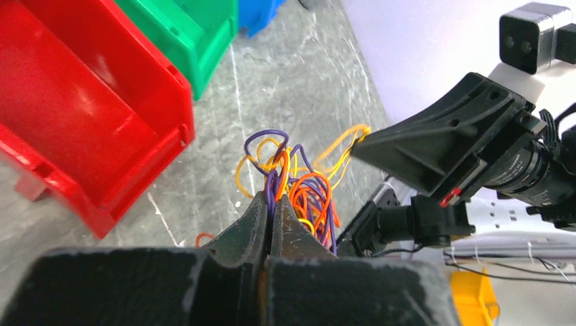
Is the gap between the camera and the point at x=300, y=94 smaller than 40in? Format: JSON Answer: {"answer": true}
Need the closer of the point at x=450, y=212 and the point at x=455, y=176 to the camera. Format: JSON Answer: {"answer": "point at x=455, y=176"}
Distance of the point at x=445, y=168 from the lens (inches)? Format: JSON Answer: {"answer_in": 9.5}
Camera-to-point at x=544, y=299 range (inches)? Format: JSON Answer: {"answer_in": 33.5}
the depth at the point at x=404, y=255 (inches)? Format: JSON Answer: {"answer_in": 23.1}
